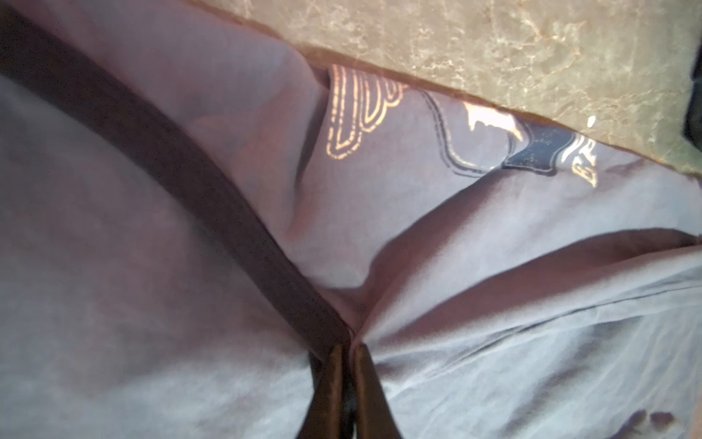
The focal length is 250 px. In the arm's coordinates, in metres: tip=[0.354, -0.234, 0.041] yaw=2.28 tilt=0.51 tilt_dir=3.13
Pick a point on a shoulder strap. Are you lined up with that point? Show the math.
Shoulder strap: at (184, 177)
Going straight down, the gripper lands at: (333, 326)
Error right in the image: about -0.056 m
Error up in the image: about 0.064 m
Image right, in the arm's axes = (cos(yaw), sin(yaw)) = (cos(2.28), sin(2.28)) = (-0.651, 0.759)
Image up, in the arm's axes = (-sin(yaw), cos(yaw)) = (-0.759, -0.651)
Move = error right * image right + error up * image up = -0.056 * (-0.651, 0.759) + 0.064 * (-0.759, -0.651) = (-0.012, -0.084) m
Target = tip + move = (0.354, -0.234) + (-0.012, -0.084) = (0.342, -0.318) m
Distance to move = sqrt((-0.012)^2 + (-0.084)^2) = 0.085 m
Lined up (within 0.02 m)? 0.085 >= 0.02, so no
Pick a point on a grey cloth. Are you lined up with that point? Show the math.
Grey cloth: at (505, 259)
Going straight down, the gripper lands at: (333, 326)
Error right in the image: about 0.092 m
Error up in the image: about 0.024 m
Image right, in the arm's axes = (cos(yaw), sin(yaw)) = (cos(2.28), sin(2.28)) = (-0.651, 0.759)
Image up, in the arm's axes = (-sin(yaw), cos(yaw)) = (-0.759, -0.651)
Move = error right * image right + error up * image up = 0.092 * (-0.651, 0.759) + 0.024 * (-0.759, -0.651) = (-0.078, 0.054) m
Target = tip + move = (0.354, -0.234) + (-0.078, 0.054) = (0.276, -0.180) m
Distance to move = sqrt((-0.078)^2 + 0.054^2) = 0.095 m
Lined up (within 0.02 m)? 0.095 >= 0.02, so no
